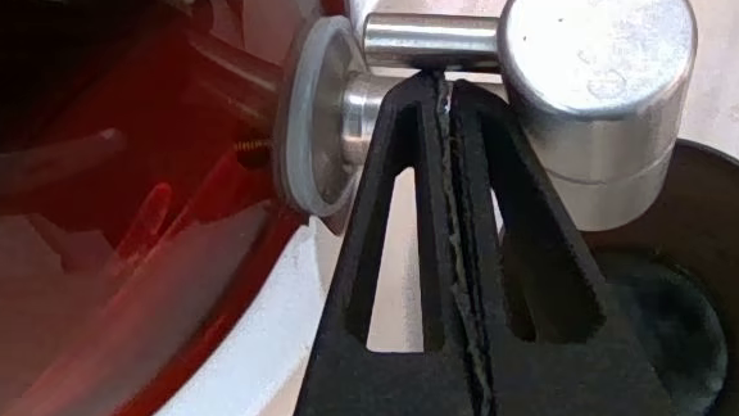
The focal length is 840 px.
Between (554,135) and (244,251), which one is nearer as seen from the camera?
(554,135)

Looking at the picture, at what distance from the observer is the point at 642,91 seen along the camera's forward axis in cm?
10.5

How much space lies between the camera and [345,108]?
0.475 feet

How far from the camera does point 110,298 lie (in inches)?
4.84

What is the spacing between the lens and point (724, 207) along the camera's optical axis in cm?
23.8

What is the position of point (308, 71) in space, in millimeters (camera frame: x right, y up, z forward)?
(-10, 23, 140)

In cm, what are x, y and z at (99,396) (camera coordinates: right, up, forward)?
(-4.4, -3.0, 13.9)

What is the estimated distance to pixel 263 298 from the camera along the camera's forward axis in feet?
0.487

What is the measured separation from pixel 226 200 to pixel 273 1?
3.4cm

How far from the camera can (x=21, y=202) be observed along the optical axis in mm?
101

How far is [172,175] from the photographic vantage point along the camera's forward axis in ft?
0.394

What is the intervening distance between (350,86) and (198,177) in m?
0.034

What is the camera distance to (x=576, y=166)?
0.379 ft

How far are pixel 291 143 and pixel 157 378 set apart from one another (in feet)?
0.151

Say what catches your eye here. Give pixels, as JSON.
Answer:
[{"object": "tap", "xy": [599, 55]}]

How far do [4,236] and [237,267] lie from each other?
0.049 meters
